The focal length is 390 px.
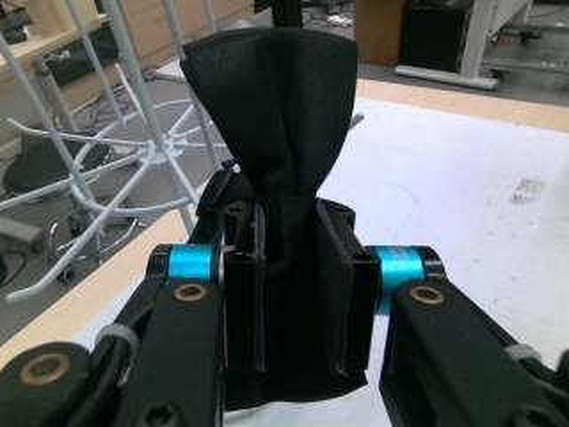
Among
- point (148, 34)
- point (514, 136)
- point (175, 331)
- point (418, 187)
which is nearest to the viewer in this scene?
point (175, 331)

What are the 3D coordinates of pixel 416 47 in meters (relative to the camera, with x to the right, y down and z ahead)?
(0.685, -0.868, 2.074)

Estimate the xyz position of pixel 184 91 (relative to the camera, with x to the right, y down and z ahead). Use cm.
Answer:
(-63.9, -77.2, 239.4)

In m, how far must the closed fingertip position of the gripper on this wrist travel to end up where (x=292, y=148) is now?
0.036

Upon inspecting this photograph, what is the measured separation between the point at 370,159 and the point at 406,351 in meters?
0.477

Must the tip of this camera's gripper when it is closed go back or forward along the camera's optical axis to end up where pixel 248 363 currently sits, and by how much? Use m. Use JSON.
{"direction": "back", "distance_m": 0.036}

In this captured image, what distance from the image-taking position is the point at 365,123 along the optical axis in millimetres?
594

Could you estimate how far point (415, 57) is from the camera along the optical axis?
2110mm

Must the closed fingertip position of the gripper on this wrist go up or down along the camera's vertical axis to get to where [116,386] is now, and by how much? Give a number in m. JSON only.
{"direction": "down", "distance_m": 0.019}

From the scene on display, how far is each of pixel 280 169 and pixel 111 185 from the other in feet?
5.868

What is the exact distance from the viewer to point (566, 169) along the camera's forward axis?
1.541 ft

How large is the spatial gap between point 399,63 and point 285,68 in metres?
2.342

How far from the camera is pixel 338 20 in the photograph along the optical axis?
9.880 ft

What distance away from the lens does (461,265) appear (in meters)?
0.381

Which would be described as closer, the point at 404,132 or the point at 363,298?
the point at 363,298

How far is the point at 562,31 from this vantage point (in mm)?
2118

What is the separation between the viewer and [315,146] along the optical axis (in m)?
0.086

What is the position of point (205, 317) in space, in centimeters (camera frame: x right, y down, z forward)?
(-1.3, 1.7, 6.3)

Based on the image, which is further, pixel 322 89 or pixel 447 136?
pixel 447 136

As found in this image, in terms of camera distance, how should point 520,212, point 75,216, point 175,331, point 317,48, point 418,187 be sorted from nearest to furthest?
point 175,331, point 317,48, point 520,212, point 418,187, point 75,216

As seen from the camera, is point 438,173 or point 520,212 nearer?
point 520,212

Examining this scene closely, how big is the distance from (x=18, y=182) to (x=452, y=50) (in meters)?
1.967

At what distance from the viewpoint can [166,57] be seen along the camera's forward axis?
9.324 ft

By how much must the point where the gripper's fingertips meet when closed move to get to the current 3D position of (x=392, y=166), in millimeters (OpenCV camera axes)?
(137, -68, 393)

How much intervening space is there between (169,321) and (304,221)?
3.8cm

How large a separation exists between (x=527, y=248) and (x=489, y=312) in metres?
0.091

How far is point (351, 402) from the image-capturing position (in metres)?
0.294
